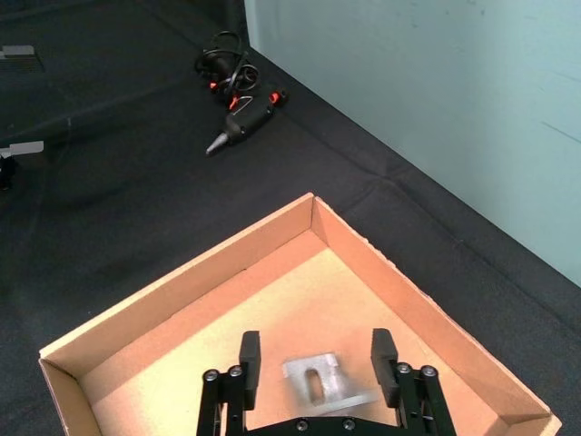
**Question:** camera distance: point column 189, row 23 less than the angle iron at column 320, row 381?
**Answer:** No

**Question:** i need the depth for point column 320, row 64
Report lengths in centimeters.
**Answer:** 83.0 cm

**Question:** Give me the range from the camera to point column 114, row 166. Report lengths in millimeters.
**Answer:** 342 mm

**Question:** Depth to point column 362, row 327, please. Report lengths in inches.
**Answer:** 9.9 in

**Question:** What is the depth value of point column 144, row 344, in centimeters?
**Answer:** 23.8 cm

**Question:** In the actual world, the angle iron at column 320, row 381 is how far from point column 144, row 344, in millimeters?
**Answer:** 118 mm

